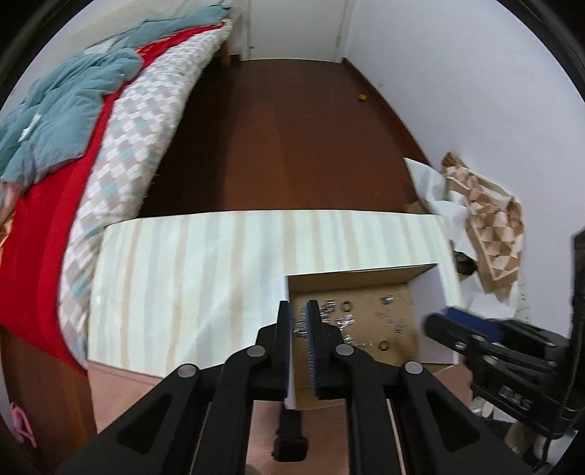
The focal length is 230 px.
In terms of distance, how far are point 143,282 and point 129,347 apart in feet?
0.296

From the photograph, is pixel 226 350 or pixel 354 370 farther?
pixel 226 350

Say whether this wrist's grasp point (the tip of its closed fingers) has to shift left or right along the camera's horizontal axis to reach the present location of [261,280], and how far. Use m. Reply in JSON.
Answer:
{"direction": "left", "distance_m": 0.039}

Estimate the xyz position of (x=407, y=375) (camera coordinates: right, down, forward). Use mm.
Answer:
(39, 44, 61)

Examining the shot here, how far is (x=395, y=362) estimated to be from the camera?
234 millimetres

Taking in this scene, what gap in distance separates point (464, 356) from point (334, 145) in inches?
42.74

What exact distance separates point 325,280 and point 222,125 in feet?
3.690

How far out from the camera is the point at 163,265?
0.845 feet

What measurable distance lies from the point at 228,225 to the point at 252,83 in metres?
1.494

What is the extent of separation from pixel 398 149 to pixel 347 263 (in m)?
1.096

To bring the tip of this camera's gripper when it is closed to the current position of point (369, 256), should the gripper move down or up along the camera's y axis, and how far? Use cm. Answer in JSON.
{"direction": "up", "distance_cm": 2.3}

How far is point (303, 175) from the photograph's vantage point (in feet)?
2.986

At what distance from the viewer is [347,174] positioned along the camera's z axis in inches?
36.99

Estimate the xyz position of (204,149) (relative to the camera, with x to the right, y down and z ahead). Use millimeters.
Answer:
(-427, -471, 932)

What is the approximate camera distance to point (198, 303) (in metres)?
0.244

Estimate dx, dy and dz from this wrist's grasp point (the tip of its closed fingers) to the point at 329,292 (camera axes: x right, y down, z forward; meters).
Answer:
(0.043, 0.018, 0.133)

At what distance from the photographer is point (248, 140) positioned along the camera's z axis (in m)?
0.975

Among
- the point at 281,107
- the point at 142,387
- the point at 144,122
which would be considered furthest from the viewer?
the point at 281,107

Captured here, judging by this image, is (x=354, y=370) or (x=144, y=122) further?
(x=144, y=122)

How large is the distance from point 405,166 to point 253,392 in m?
1.222

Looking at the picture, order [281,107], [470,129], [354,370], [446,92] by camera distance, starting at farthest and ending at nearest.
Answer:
[281,107], [446,92], [470,129], [354,370]

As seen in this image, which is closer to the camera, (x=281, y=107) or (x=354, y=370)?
(x=354, y=370)

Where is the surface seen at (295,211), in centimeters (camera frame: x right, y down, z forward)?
(0.2, -5.1, 30.5)

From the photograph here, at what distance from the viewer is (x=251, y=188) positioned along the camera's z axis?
2.821ft

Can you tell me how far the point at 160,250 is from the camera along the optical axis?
265 mm

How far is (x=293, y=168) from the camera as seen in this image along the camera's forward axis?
3.021 ft

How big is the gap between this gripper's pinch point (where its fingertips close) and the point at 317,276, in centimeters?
7.8
